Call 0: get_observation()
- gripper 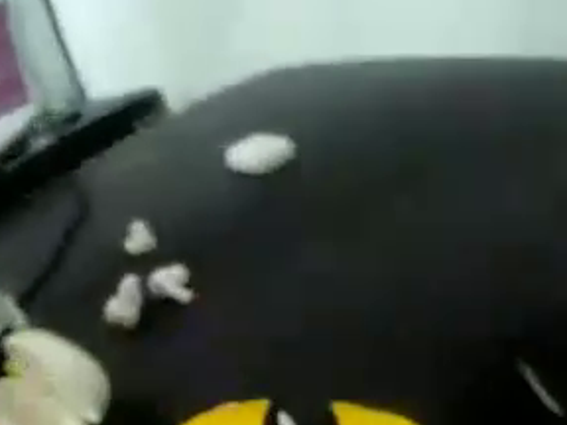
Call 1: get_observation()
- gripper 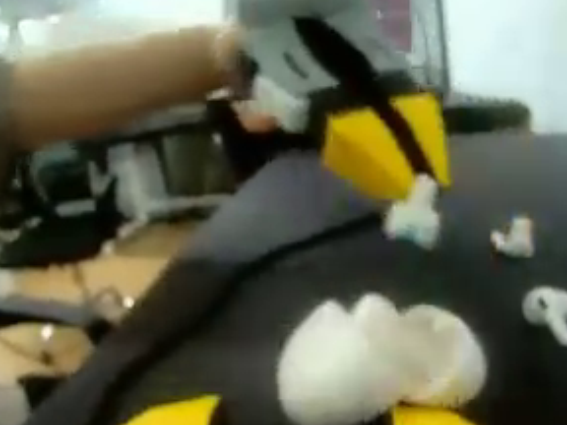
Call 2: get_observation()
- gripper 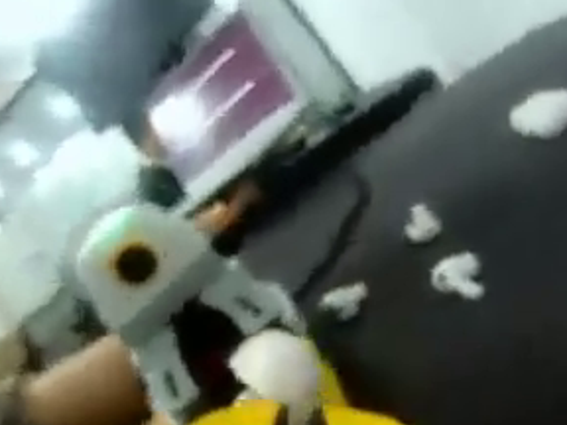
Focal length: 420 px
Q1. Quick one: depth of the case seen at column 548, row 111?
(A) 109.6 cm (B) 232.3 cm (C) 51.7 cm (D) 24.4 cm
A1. D

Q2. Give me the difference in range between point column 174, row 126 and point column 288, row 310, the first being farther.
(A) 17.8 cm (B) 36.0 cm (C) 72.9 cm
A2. C

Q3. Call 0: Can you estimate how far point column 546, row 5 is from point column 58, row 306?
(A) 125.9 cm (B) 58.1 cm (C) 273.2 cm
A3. B

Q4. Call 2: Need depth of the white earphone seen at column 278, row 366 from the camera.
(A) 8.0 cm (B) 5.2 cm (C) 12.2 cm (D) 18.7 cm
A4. C

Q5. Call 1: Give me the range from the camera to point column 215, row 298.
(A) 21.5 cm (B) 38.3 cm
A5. A

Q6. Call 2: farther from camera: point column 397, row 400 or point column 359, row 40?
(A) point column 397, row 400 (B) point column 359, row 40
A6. B

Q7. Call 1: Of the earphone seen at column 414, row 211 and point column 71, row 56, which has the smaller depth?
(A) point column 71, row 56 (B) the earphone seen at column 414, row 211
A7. B

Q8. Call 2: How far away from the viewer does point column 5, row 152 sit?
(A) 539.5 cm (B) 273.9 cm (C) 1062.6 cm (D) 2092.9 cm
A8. B

